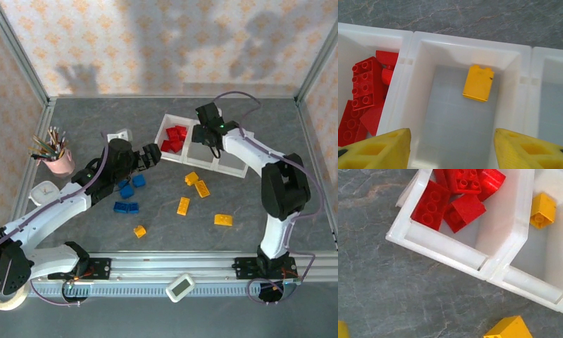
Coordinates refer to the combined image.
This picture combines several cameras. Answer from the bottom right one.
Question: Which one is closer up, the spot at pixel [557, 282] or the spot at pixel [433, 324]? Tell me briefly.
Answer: The nearer one is the spot at pixel [433, 324].

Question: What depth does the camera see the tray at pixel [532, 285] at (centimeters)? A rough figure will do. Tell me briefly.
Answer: The depth is 33 centimeters.

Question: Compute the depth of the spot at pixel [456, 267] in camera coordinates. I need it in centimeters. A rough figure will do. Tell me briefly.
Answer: The camera is 30 centimeters from the spot at pixel [456, 267].

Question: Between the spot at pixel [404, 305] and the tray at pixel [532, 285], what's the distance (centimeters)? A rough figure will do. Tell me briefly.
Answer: 15 centimeters

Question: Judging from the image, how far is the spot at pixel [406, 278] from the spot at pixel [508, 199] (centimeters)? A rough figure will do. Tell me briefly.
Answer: About 15 centimeters, straight-line.

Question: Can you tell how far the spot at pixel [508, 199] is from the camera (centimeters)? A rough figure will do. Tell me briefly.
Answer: 32 centimeters.

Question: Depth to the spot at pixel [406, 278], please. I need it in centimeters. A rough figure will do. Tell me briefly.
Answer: I'd estimate 30 centimeters.

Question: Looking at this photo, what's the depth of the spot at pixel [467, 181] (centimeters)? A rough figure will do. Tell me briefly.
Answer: It's 32 centimeters away.

